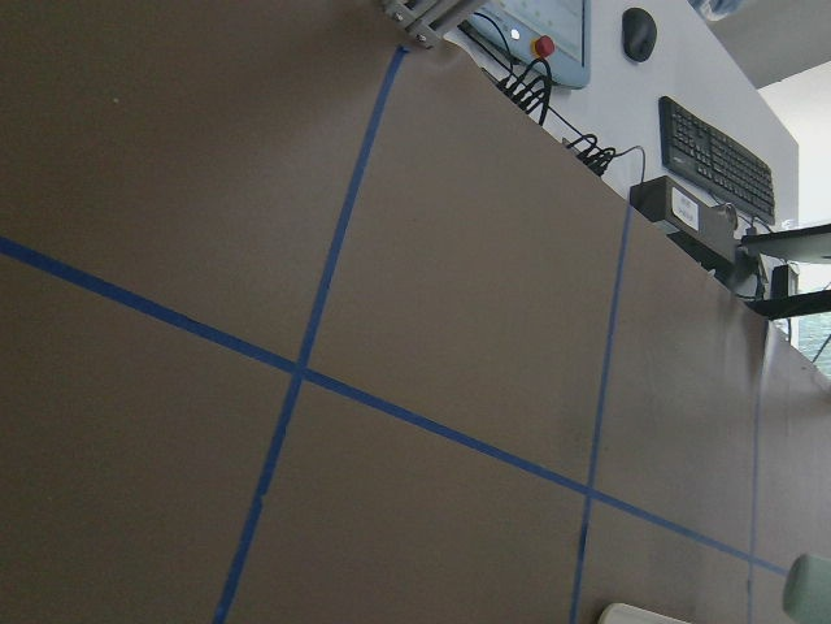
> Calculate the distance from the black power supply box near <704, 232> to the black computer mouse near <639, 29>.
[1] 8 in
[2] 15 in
[2] 15 in
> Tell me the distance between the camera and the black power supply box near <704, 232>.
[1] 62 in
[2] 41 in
[2] 41 in
